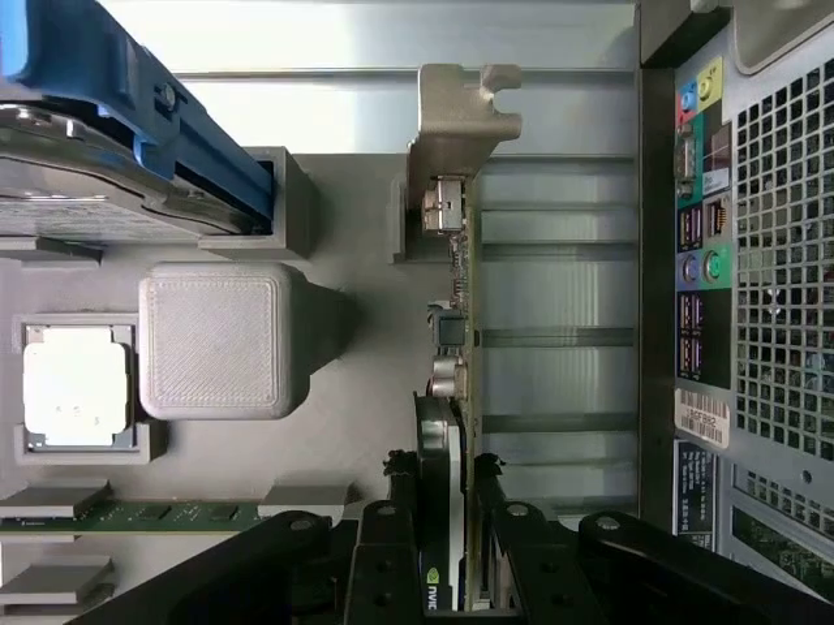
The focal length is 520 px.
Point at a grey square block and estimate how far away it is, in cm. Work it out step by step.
Pixel: (215, 340)
Edges: (246, 262), (246, 419)
Apparent span = 419 - 262 = 157 px
Physical span ≈ 2.8 cm
Distance from the camera = focal length · physical span / apparent span = 520 · 2.8 / 157 = 9.3 cm
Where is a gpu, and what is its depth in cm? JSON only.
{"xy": [452, 326], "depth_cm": 14.9}
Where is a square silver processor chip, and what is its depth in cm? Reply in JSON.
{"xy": [74, 387], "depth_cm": 21.4}
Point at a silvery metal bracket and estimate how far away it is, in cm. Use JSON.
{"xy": [460, 116], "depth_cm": 11.2}
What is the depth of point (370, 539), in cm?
9.4
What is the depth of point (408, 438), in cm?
23.3
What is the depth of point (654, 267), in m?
0.220
